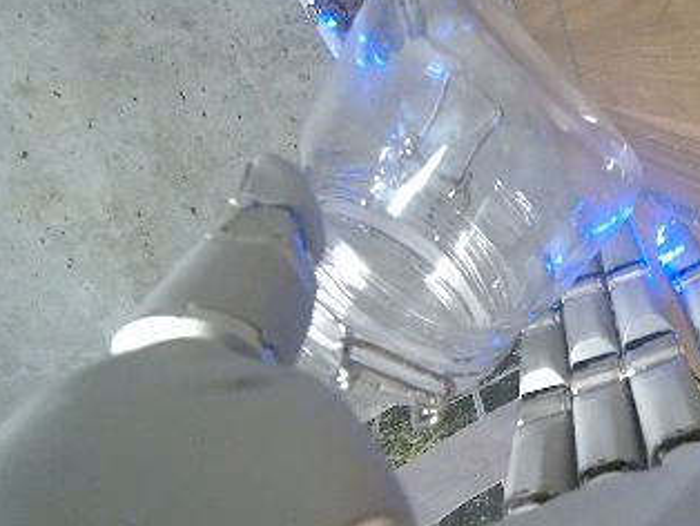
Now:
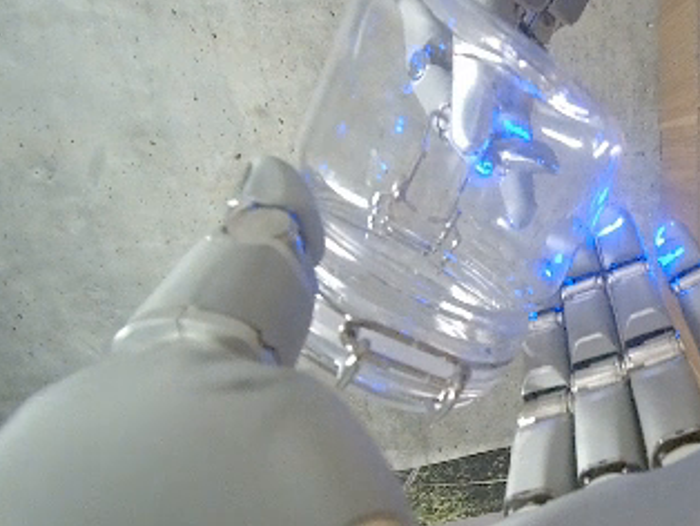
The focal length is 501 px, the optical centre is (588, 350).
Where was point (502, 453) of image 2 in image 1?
hidden
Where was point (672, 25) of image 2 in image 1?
out of view
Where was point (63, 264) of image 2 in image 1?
out of view
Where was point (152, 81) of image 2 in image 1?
out of view
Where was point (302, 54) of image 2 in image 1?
out of view
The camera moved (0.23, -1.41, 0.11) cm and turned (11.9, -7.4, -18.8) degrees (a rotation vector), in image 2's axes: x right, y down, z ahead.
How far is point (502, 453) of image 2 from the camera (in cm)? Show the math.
In image 1: hidden, so can't triangulate
Estimated depth ≈ 101.9 cm
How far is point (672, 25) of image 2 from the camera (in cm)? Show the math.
In image 1: out of view, so can't triangulate
Estimated depth ≈ 76.8 cm
